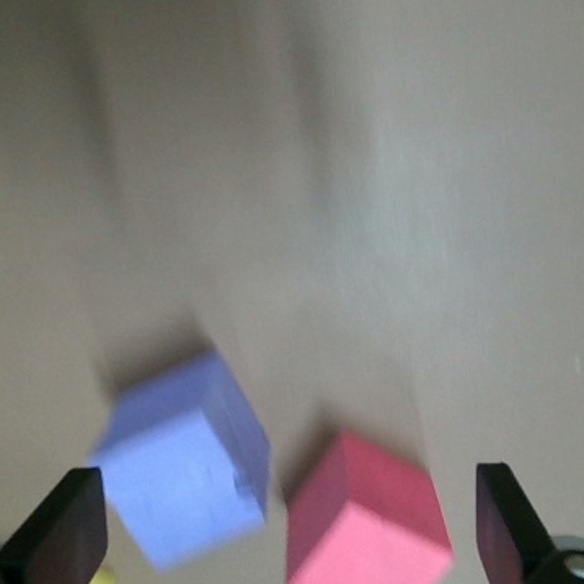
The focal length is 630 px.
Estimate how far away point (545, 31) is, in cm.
28.4
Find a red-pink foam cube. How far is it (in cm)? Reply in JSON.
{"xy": [367, 539], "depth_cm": 29.4}
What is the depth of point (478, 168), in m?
0.301
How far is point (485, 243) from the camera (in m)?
0.312
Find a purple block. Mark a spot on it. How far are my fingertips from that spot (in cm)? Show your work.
Where the fingertips would meet: pixel (291, 473), depth ≈ 16.4 cm
Purple block: pixel (183, 454), depth ≈ 27.5 cm
Ahead = object depth − fingertip depth = 27.5 − 16.4 = 11.1 cm
Right of the fingertips ≈ -5.5 cm
Down from the fingertips ≈ 3.2 cm
Straight-line distance = √(ahead² + right² + down²) = √(11.1² + (-5.5)² + 3.2²) = 12.8 cm
